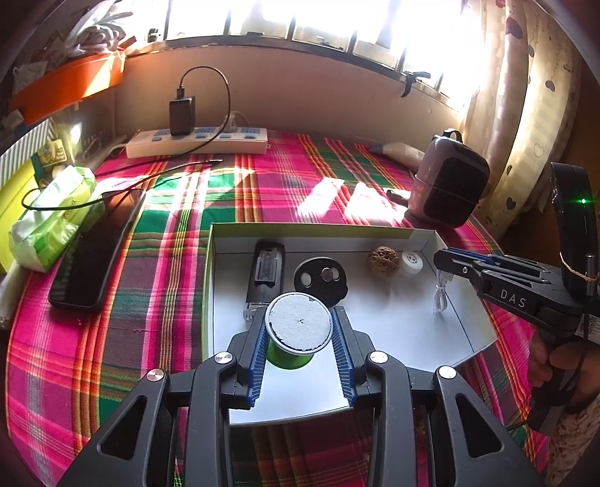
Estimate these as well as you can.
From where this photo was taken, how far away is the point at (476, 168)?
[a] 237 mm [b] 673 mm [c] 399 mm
a
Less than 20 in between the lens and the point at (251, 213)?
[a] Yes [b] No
a
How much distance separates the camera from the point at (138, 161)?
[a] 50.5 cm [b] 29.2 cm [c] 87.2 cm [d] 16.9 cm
b
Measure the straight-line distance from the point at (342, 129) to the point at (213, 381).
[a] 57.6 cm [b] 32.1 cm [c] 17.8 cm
a
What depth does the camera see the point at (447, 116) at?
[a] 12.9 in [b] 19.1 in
b
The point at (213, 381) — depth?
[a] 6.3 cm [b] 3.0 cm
a
